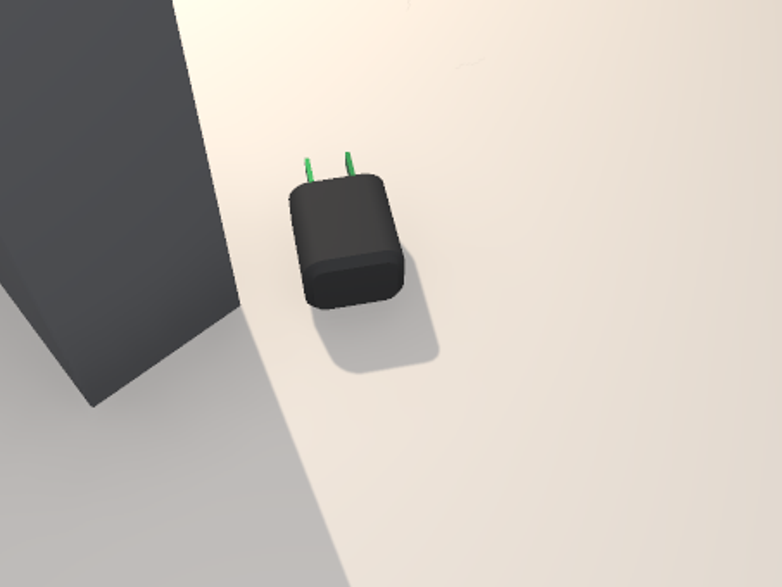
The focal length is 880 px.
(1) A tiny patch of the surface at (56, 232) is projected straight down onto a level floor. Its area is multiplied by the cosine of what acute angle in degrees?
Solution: ~90 deg.
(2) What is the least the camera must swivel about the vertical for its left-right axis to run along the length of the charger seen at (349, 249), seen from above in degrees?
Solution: ~78 deg.
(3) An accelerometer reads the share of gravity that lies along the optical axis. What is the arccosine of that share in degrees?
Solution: ~35 deg.
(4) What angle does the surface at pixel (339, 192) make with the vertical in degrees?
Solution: ~90 deg.
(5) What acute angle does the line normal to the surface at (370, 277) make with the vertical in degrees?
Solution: ~90 deg.
